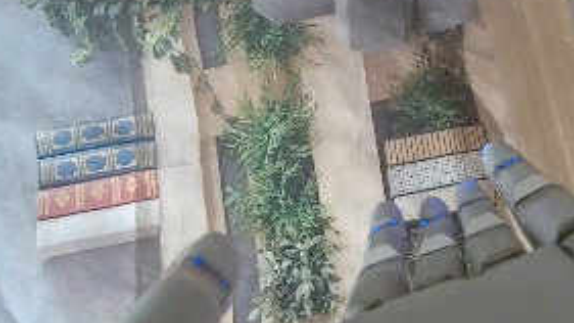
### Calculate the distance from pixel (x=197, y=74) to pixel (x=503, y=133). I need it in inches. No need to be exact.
14in

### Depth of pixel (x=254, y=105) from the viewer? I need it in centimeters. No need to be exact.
56cm

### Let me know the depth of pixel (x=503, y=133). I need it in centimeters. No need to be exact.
48cm

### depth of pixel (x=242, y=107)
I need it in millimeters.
562mm

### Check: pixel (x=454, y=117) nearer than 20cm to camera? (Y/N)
N

